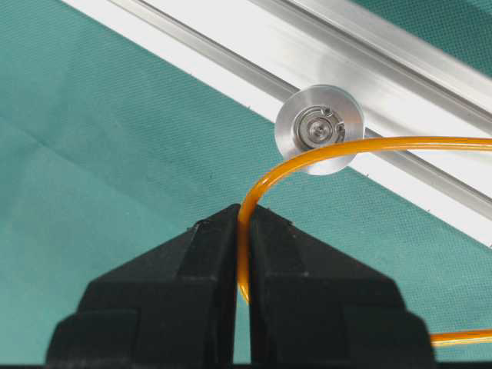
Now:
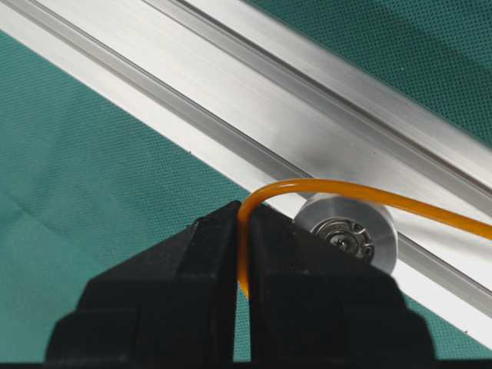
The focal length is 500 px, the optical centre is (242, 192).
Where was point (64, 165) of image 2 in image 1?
[74, 98]
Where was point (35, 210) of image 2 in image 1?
[50, 142]
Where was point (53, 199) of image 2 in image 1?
[65, 130]
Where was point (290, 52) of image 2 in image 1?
out of view
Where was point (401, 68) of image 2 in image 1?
out of view
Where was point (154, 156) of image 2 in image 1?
[154, 83]
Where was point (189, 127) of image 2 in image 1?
[184, 49]
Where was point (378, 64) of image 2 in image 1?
out of view
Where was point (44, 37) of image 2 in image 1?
out of view
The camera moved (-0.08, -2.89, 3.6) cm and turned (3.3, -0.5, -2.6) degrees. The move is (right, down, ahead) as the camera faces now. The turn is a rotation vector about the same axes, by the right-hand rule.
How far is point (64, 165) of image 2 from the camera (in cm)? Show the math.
Same point in image 1: (74, 98)
Lens distortion: small
Corrected for the turn = (74, 98) rotated by (-3.3, 0.5, 2.6) degrees = (84, 120)
Disparity in y = 120 - 165 = -45 px
Pixels from centre = 120 - 192 = -72 px
Depth = (focal length × move down - pixels from centre × move ahead) / disparity = (500 × (-2.89) - (-72) × 3.6) / (-45) = (-1445 - (-259.2)) / (-45) = -1185.8 / (-45) = 26.4 cm
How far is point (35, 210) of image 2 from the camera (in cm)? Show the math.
Same point in image 1: (50, 142)
Lens distortion: small
Corrected for the turn = (50, 142) rotated by (-3.3, 0.5, 2.6) degrees = (58, 163)
Disparity in y = 163 - 210 = -47 px
Pixels from centre = 163 - 192 = -29 px
Depth = (focal length × move down - pixels from centre × move ahead) / disparity = (500 × (-2.89) - (-29) × 3.6) / (-47) = (-1445 - (-104.4)) / (-47) = -1340.6 / (-47) = 28.5 cm
